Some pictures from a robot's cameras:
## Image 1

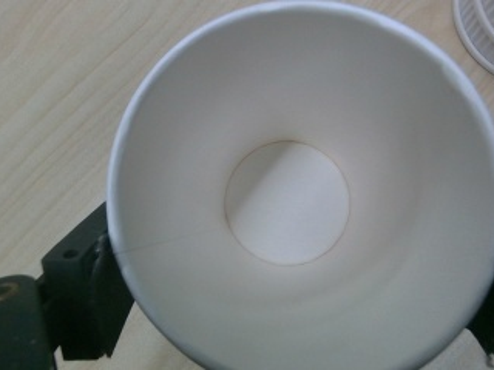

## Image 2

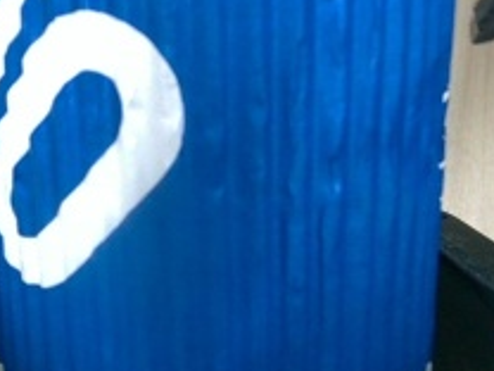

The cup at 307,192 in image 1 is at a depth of 13.4 cm.
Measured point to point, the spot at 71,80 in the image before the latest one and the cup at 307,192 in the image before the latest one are 13.2 cm apart.
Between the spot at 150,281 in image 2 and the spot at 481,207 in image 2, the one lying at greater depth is the spot at 481,207 in image 2.
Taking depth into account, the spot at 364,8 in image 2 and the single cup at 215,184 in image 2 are 2.1 cm apart.
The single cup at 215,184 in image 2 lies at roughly 4.9 cm from the camera.
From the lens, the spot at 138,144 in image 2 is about 4.8 cm away.
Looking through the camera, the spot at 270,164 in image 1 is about 13.8 cm away.
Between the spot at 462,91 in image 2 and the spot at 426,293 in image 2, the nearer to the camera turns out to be the spot at 426,293 in image 2.
